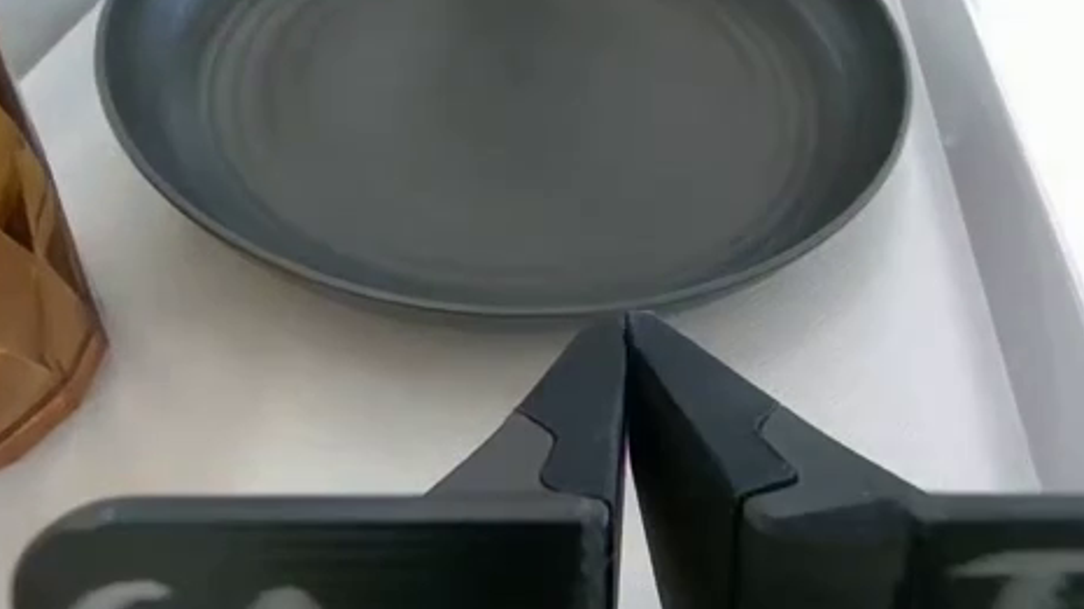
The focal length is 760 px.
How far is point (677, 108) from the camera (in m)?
0.260
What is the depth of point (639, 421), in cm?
9.0
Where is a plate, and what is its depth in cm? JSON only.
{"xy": [497, 66], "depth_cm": 26.8}
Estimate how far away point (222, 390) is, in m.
0.187
